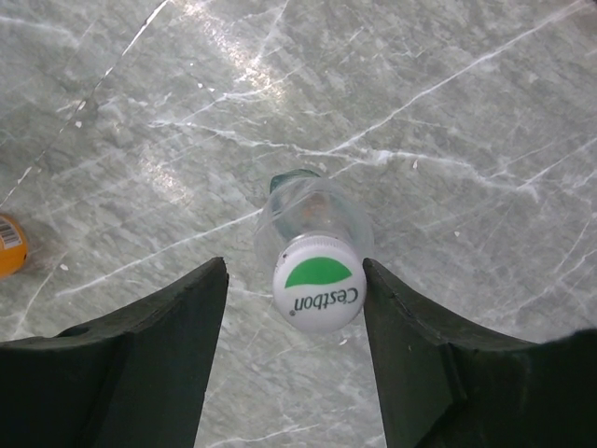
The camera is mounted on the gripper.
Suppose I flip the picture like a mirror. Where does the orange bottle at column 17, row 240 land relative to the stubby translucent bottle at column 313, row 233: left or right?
Right.
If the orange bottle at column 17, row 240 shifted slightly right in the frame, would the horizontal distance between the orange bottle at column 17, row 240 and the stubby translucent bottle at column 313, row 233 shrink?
Yes.
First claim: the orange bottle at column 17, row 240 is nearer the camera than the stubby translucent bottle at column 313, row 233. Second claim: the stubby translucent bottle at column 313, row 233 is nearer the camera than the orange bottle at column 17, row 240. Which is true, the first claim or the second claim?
The second claim.
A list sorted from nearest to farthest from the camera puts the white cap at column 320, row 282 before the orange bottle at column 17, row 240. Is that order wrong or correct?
Correct.
